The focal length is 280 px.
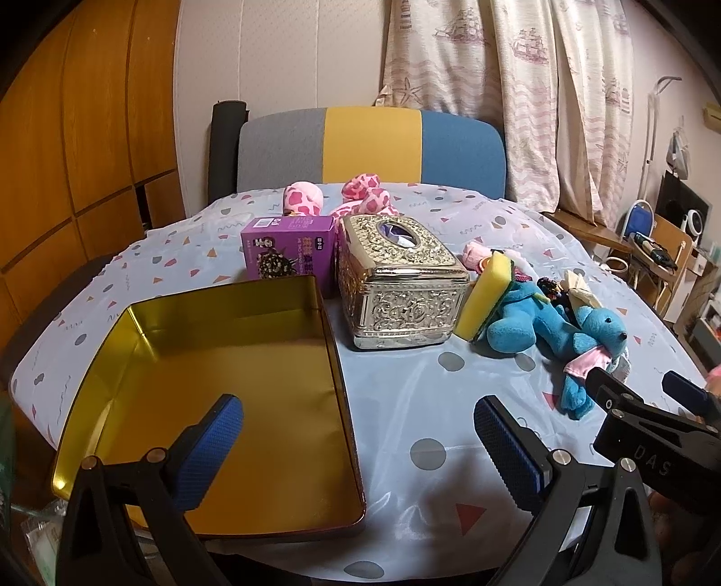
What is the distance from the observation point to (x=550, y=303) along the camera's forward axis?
12.78 inches

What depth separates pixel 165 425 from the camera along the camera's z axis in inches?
8.32

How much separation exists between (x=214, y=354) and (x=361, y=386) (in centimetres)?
17.5

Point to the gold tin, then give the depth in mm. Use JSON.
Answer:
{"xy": [263, 383], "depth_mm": 264}

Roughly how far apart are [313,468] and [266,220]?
1.021 feet

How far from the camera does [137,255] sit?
0.543 metres

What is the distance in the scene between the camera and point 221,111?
0.902 metres

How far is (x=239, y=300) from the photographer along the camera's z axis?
1.087 ft

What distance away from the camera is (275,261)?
0.349 m

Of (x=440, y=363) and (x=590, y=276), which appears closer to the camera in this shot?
(x=440, y=363)

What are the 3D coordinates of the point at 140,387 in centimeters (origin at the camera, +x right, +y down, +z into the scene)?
(-25.7, 8.5, 24.4)

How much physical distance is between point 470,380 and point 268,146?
1119 mm

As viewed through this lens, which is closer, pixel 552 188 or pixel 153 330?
pixel 153 330

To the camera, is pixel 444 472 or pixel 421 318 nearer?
pixel 444 472

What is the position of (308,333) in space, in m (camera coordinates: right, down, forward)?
(-0.059, 0.022, 0.324)

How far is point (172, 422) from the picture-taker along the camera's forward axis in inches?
8.45

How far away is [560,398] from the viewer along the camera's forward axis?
24.8 cm

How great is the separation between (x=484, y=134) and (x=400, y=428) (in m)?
1.170
